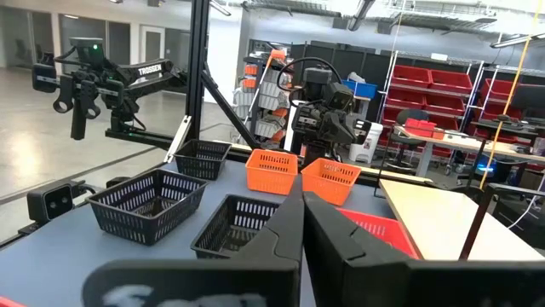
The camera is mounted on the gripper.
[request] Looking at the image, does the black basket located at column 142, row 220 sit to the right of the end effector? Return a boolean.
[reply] False
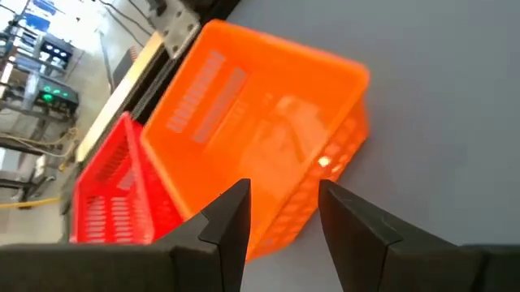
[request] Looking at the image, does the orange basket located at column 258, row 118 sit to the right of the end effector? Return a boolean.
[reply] False
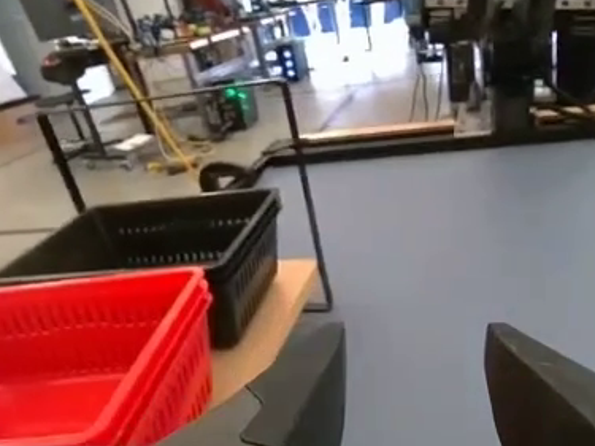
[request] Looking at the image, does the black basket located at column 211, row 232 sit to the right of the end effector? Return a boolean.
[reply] False
